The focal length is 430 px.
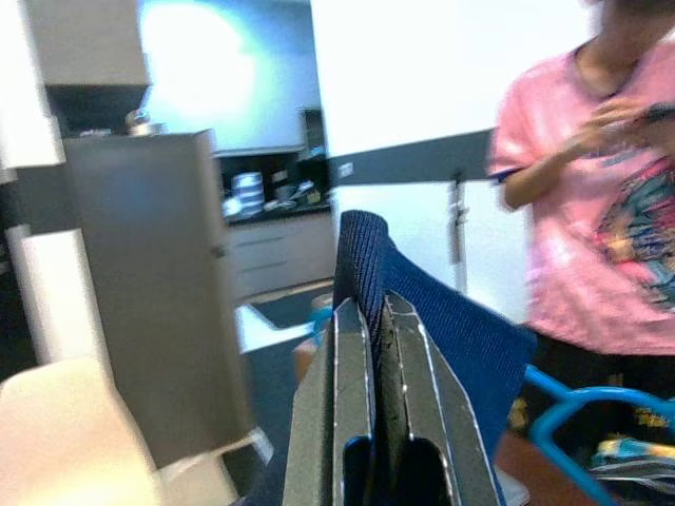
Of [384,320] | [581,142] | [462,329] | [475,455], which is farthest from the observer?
[581,142]

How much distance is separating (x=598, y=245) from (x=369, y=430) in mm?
992

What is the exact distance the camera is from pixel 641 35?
0.813 m

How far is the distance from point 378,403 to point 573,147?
911 millimetres

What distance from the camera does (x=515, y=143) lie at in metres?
0.979

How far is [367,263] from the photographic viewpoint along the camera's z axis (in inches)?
3.99

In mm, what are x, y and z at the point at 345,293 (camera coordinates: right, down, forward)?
(1, 10, 103)

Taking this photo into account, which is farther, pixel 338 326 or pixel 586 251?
pixel 586 251

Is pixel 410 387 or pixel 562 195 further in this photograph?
pixel 562 195

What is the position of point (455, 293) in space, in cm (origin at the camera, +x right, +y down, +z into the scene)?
(3.4, 1.2, 12.6)

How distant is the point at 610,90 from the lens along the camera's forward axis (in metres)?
0.857

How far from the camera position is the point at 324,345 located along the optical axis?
83 mm

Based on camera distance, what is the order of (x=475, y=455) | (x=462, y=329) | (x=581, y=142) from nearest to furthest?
1. (x=475, y=455)
2. (x=462, y=329)
3. (x=581, y=142)

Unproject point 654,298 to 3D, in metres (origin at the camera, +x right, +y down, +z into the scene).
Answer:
(0.618, 0.091, 0.838)

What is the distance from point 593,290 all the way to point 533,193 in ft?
0.796

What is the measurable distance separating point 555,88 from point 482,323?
3.188ft

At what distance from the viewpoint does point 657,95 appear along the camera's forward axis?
0.824 m

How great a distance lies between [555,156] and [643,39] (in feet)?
0.860

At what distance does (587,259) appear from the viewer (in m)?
0.913

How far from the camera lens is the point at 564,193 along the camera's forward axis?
91.3 centimetres

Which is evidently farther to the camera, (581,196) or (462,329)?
(581,196)

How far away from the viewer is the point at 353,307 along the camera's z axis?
9.3 cm

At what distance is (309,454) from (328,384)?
0.012m
